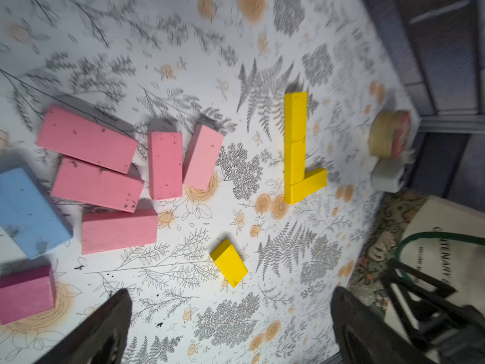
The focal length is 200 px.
- Before approaching the blue block at pixel x=10, y=193, how far must I move horizontally and vertically to be lined up?
- Left 5.7 inches and up 0.8 inches.
- Is the gripper currently to the right of the magenta block at pixel x=71, y=135, so that it must move left?
- Yes.
- From fingertips to the yellow brick at pixel x=226, y=258, what's the distance?
- About 6.8 inches.
- what's the forward distance to the magenta block at pixel x=71, y=135 from the fingertips along the gripper's axis
- About 3.3 inches.
- The magenta block at pixel x=71, y=135 relative to the end effector axis, up/down, as seen from the wrist camera?
- Up 1.9 inches.
